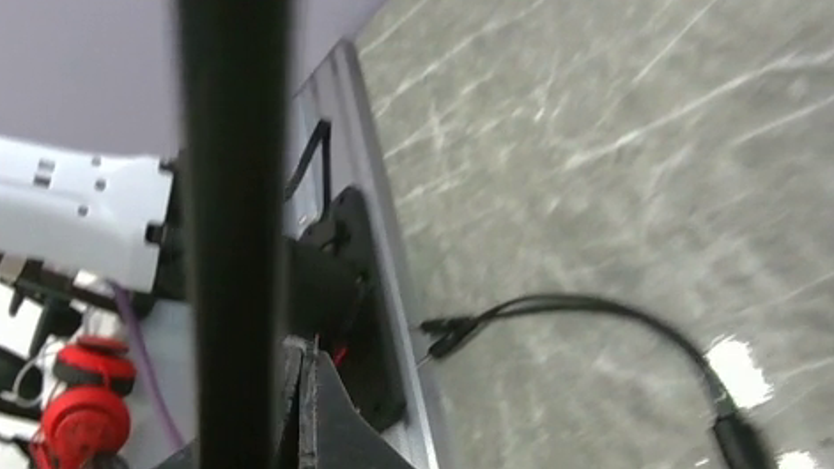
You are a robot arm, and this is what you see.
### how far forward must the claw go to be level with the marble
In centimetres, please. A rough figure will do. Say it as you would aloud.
twenty-three centimetres

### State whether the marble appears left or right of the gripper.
right

